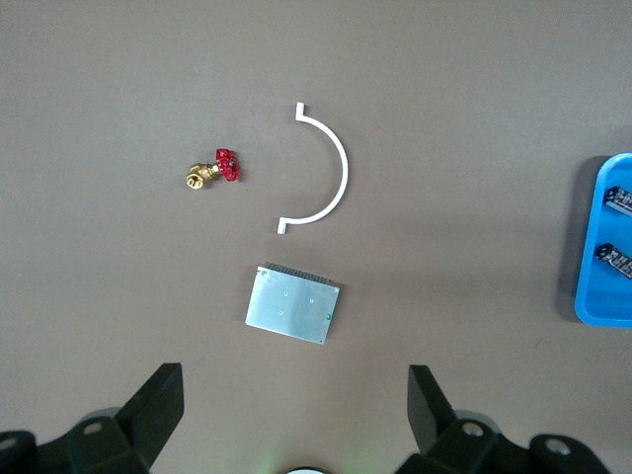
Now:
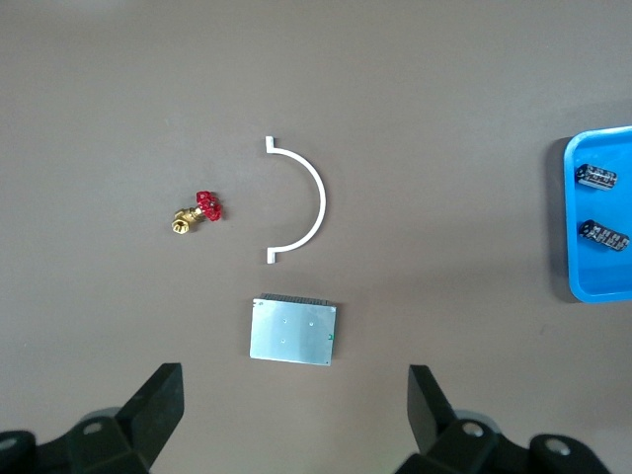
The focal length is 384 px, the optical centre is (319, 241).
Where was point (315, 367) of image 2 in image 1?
[308, 344]
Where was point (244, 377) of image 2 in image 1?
[235, 342]
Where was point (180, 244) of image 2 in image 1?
[191, 199]
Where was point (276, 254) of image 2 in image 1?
[288, 225]
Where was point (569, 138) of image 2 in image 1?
[607, 157]
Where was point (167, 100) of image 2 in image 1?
[199, 46]
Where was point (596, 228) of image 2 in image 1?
[614, 253]
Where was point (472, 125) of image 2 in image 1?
[510, 127]
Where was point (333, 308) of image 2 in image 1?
[336, 289]
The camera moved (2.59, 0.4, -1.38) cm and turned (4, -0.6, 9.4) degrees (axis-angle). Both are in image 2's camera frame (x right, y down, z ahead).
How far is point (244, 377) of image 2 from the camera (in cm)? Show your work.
Match in image 1: (235, 342)
Lens distortion: small
Without the rotation = (235, 342) rotated by (-4, 0.6, -9.4) degrees = (258, 383)
Parallax in x = 258 - 244 = 14 px
Pixels from centre = 258 - 319 = -61 px
Depth = (focal length * move right - pixels from centre * move ahead) / parallax = (384 * 2.59 - (-61) * (-1.38)) / 14 = (994.56 - 84.18) / 14 = 910.38 / 14 = 65.0 cm
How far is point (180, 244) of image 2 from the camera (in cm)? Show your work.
Match in image 1: (191, 199)
Lens distortion: small
Without the rotation = (191, 199) rotated by (-4, 0.6, -9.4) degrees = (193, 247)
Parallax in x = 193 - 180 = 13 px
Pixels from centre = 193 - 319 = -126 px
Depth = (focal length * move right - pixels from centre * move ahead) / parallax = (384 * 2.59 - (-126) * (-1.38)) / 13 = (994.56 - 173.88) / 13 = 820.68 / 13 = 63.1 cm
